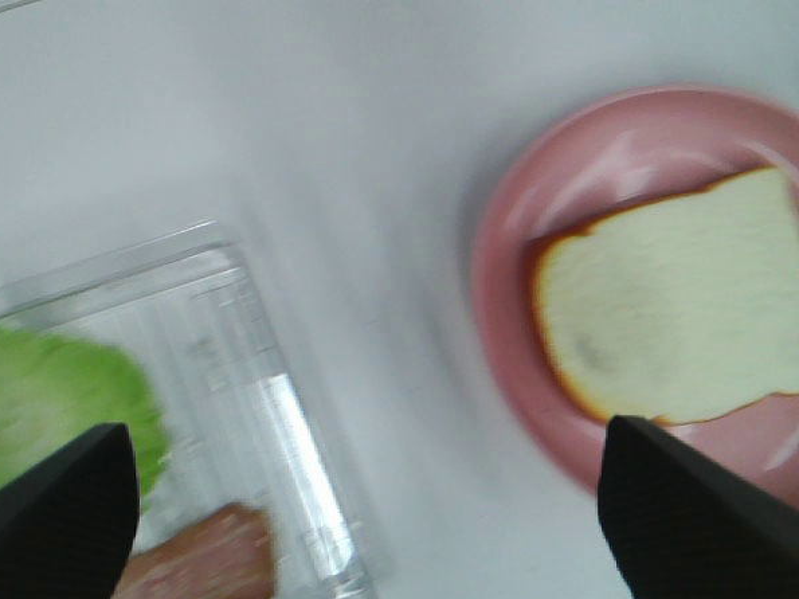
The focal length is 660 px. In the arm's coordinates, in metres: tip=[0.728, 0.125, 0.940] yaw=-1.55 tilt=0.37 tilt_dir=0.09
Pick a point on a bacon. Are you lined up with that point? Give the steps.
Bacon: pixel (212, 571)
Spot straight below the gripper: (368, 359)
Offset right in the picture ≈ -0.073 m
Offset up in the picture ≈ -0.104 m
Picture right, in the arm's axes = (cos(yaw), sin(yaw)) = (cos(-1.55), sin(-1.55)) = (0.021, -1.000)
Picture up, in the arm's axes = (-sin(yaw), cos(yaw)) = (1.000, 0.021)
Move = offset right × picture right + offset up × picture up = -0.073 × (0.021, -1.000) + (-0.104) × (1.000, 0.021) = (-0.106, 0.071) m
Goal = tip + move = (0.728, 0.125) + (-0.106, 0.071) = (0.622, 0.196) m
Distance to move = √((-0.106)² + 0.071²) = 0.128 m
Lined up (within 0.02 m)? 0.128 ≥ 0.02, so no
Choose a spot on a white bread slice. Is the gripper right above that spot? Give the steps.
White bread slice: pixel (666, 302)
Spot straight below the gripper: (368, 359)
Offset right in the picture ≈ 0.135 m
Offset up in the picture ≈ 0.030 m
Picture right, in the arm's axes = (cos(yaw), sin(yaw)) = (cos(-1.55), sin(-1.55)) = (0.021, -1.000)
Picture up, in the arm's axes = (-sin(yaw), cos(yaw)) = (1.000, 0.021)
Move = offset right × picture right + offset up × picture up = 0.135 × (0.021, -1.000) + 0.030 × (1.000, 0.021) = (0.033, -0.134) m
Goal = tip + move = (0.728, 0.125) + (0.033, -0.134) = (0.761, -0.009) m
Distance to move = √(0.033² + (-0.134)²) = 0.138 m
Lined up (within 0.02 m)? 0.138 ≥ 0.02, so no
